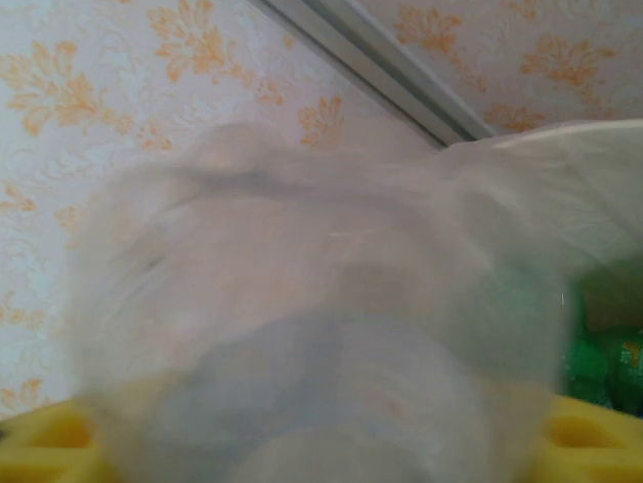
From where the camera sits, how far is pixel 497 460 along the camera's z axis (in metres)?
0.067

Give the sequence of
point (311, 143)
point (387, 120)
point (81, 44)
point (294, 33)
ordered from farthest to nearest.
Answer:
point (387, 120), point (311, 143), point (294, 33), point (81, 44)

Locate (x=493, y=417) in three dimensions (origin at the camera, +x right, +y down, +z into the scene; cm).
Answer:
(3.1, 3.1, 7.1)

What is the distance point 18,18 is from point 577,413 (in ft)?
1.025

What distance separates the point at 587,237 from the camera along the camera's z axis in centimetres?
22.2

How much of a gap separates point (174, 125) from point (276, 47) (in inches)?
3.91

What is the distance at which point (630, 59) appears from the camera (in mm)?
236

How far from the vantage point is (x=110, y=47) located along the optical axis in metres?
0.252

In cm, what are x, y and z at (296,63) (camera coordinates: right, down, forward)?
(-2.0, -14.2, 31.6)

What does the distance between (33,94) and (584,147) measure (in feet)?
0.963

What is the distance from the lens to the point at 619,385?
24.5cm

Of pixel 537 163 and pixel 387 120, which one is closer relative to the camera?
pixel 537 163

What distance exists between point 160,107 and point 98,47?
48 millimetres

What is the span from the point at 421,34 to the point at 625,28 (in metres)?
0.126

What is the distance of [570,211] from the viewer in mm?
205

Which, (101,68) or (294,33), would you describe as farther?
(294,33)

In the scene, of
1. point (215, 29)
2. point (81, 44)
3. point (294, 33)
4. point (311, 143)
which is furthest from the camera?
point (311, 143)

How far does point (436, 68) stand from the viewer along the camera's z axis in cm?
32.5

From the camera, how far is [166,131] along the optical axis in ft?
0.922

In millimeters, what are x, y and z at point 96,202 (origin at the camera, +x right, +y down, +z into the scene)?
(-151, -26, 268)

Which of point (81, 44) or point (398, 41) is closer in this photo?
point (81, 44)

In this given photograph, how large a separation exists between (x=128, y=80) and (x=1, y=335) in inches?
7.29

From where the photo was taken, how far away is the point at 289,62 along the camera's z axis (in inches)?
12.33
